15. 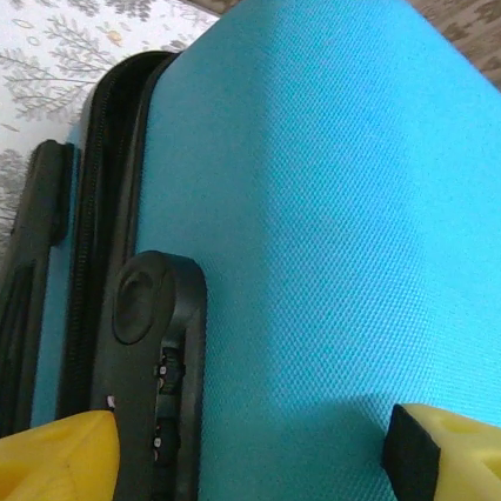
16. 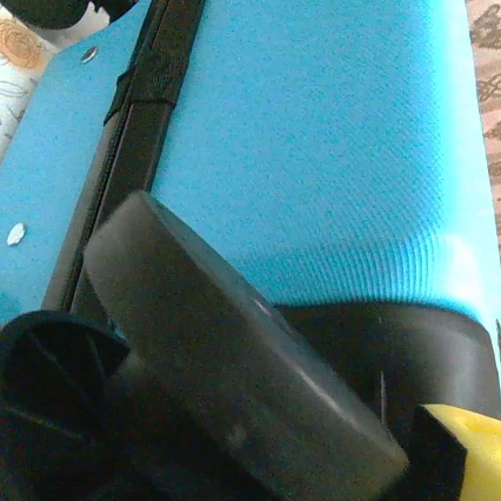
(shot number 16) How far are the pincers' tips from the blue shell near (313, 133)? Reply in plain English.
Distance from the fingertips to the blue shell near (313, 133): 81mm.
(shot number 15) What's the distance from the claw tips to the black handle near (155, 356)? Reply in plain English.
The distance from the fingertips to the black handle near (155, 356) is 33mm.
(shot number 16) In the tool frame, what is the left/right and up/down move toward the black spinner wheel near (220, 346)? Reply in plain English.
Aiming the tool tip at the black spinner wheel near (220, 346) without moving forward requires 5mm to the left and 37mm up.
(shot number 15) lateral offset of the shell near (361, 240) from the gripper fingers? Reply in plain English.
The side offset from the fingertips to the shell near (361, 240) works out to 27mm to the right.
